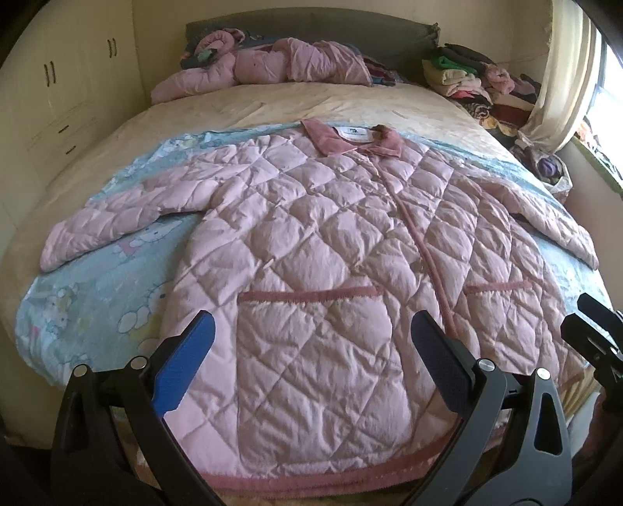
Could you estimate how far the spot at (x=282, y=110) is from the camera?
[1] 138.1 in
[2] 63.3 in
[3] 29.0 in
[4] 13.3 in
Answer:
3
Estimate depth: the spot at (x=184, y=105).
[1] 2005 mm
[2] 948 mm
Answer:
2
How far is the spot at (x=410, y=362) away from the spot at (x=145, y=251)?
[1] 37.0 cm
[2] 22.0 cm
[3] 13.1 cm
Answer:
1
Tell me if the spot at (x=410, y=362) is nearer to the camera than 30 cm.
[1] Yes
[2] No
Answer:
1
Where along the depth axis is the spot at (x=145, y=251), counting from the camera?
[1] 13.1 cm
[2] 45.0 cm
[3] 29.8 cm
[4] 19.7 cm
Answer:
3
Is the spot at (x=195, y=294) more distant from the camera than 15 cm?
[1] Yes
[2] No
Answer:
1
